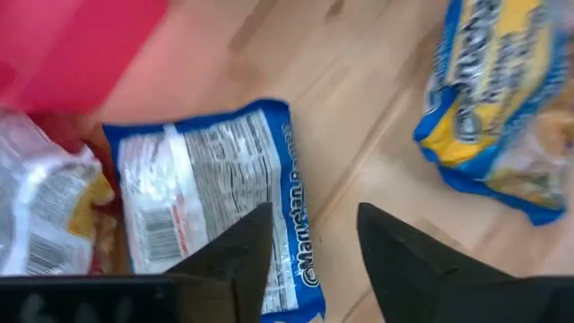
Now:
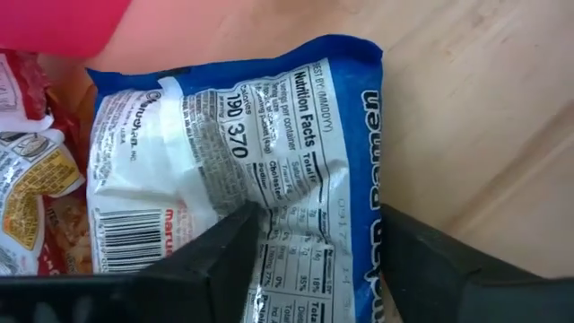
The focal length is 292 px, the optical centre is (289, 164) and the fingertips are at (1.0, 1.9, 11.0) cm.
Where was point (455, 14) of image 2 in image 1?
[324, 81]
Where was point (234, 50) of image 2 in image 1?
[205, 103]
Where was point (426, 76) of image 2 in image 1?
[313, 113]
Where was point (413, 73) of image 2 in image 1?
[307, 112]
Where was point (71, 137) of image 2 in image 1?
[105, 165]
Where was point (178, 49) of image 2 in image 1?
[165, 104]
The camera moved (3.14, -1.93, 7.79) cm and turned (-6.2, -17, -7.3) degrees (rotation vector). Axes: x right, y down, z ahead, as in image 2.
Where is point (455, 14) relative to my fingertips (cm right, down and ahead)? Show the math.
Match in image 1: (324, 81)
Lens distortion: small
With the camera's turn undone = (324, 81) rotated by (6.2, 17, 7.3) degrees = (436, 48)
Parallax in y = 48 - 14 = 34 px
Pixels from centre = 48 - 164 = -116 px
Depth = (focal length * move down - pixels from centre * move ahead) / parallax = (292 * (-1.93) - (-116) * 7.79) / 34 = (-563.56 - (-903.64)) / 34 = 340.08 / 34 = 10.0 cm
Right of the camera = (x - centre x) * depth / focal length = (455 - 289) * 10.0 / 292 = 5.7 cm
Down from the camera = (y - centre y) * depth / focal length = (14 - 164) * 10.0 / 292 = -5.1 cm
Offset = (right, down, depth) - fingertips = (5.7, -5.1, 10.0) - (1.0, 1.9, 11.0) = (4.7, -7.0, -1.0) cm
Would the fingertips close on that exact spot? no
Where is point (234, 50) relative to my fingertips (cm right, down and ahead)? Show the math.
Match in image 1: (205, 103)
Lens distortion: small
With the camera's turn undone = (205, 103) rotated by (6.2, 17, 7.3) degrees = (303, 67)
Parallax in x = 303 - 234 = 69 px
Pixels from centre = 303 - 289 = 14 px
Depth = (focal length * move right - pixels from centre * move ahead) / parallax = (292 * 3.14 - 14 * 7.79) / 69 = (916.88 - 109.06) / 69 = 807.82 / 69 = 11.7 cm
Right of the camera = (x - centre x) * depth / focal length = (234 - 289) * 11.7 / 292 = -2.2 cm
Down from the camera = (y - centre y) * depth / focal length = (50 - 164) * 11.7 / 292 = -4.6 cm
Offset = (right, down, depth) - fingertips = (-2.2, -4.6, 11.7) - (1.0, 1.9, 11.0) = (-3.2, -6.5, 0.7) cm
Would the fingertips close on that exact spot? no
